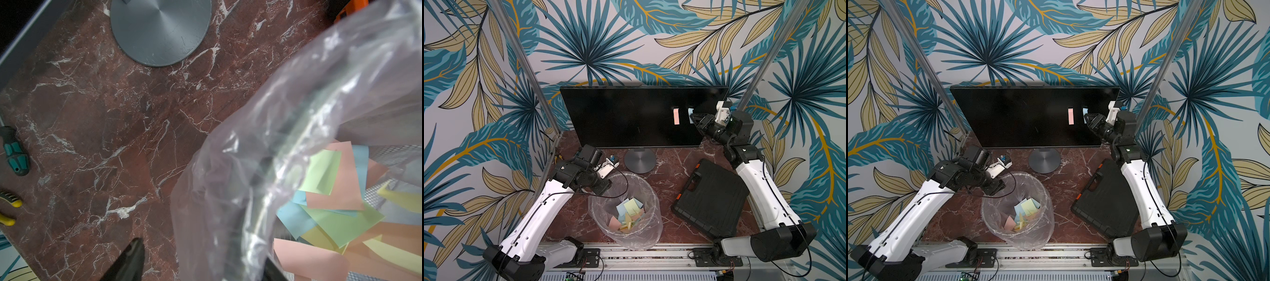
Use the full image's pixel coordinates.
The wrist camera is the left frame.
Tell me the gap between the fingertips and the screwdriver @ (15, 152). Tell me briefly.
Something like 0.424 m.
